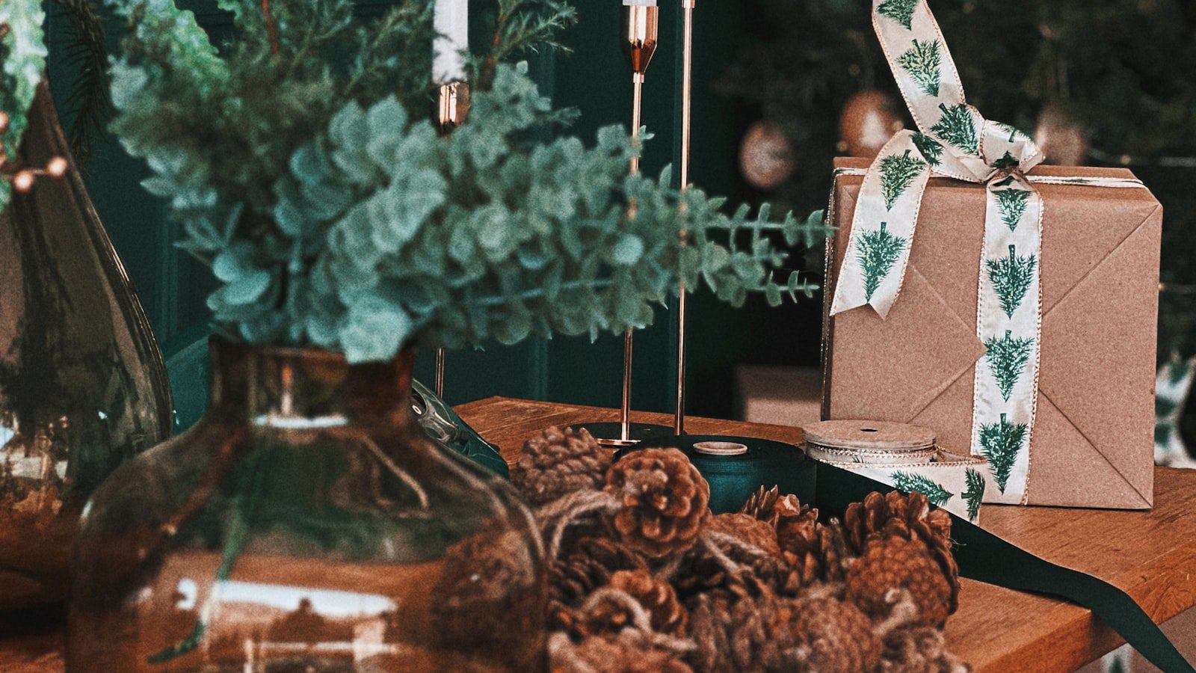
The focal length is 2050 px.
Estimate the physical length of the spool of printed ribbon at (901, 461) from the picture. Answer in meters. About 0.12 m.
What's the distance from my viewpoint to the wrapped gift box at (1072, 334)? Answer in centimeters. About 140 cm.
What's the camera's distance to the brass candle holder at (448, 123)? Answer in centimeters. About 140 cm.
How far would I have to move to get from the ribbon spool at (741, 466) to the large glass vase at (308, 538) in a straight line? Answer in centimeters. About 36 cm.
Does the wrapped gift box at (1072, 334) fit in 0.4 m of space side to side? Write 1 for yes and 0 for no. 1
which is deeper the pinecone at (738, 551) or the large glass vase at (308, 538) The pinecone.
